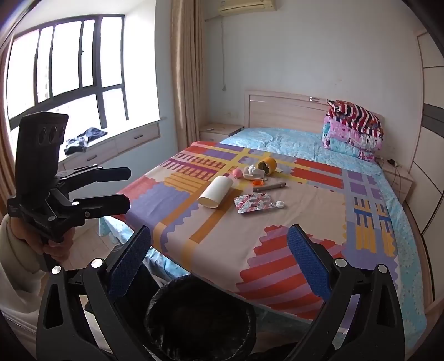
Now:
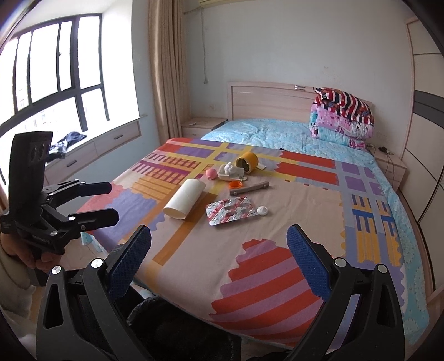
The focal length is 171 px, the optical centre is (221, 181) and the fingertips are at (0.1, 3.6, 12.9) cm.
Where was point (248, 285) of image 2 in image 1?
[269, 259]
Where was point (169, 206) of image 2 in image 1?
[204, 196]
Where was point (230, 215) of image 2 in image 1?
[254, 206]
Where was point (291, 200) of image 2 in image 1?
[303, 198]
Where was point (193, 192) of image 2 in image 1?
[223, 186]
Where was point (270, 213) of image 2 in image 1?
[286, 206]
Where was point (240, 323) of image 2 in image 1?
[262, 290]
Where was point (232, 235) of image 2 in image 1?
[256, 221]
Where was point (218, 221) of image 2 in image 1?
[244, 210]
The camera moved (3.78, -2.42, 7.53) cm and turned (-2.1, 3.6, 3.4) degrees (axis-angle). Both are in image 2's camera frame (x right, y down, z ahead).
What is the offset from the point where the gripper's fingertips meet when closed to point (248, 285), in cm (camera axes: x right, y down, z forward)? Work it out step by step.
Same point in image 1: (269, 259)
Lens distortion: too large to triangulate
Depth ≈ 21.0 cm
Right of the camera ≈ 3.8 cm
Down from the camera ≈ 14.9 cm
From the fingertips = (right, down, depth) - fingertips = (3.8, 14.9, 21.0) - (0.1, 3.6, 12.9) = (3.7, 11.3, 8.1) cm
Would closing now pinch that exact spot? no
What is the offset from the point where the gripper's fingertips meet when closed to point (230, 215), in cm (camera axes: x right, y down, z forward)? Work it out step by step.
Same point in image 1: (254, 206)
Lens distortion: small
Corrected for the turn = (254, 206) rotated by (2.1, -3.6, -3.4) degrees = (244, 198)
Shift in y = 198 - 215 = -17 px
Pixels from centre = 198 - 181 = 17 px
Depth = (focal length * move down - pixels from centre * move ahead) / shift = (171 * (-2.42) - 17 * 7.53) / (-17) = (-413.82 - 128.01) / (-17) = -541.83 / (-17) = 31.9 cm
Right of the camera = (x - centre x) * depth / focal length = (230 - 221) * 31.9 / 171 = 1.7 cm
Down from the camera = (y - centre y) * depth / focal length = (215 - 181) * 31.9 / 171 = 6.3 cm
From the fingertips = (right, down, depth) - fingertips = (1.7, 6.3, 31.9) - (0.1, 3.6, 12.9) = (1.6, 2.7, 19.0) cm
Would closing now pinch that exact spot? no
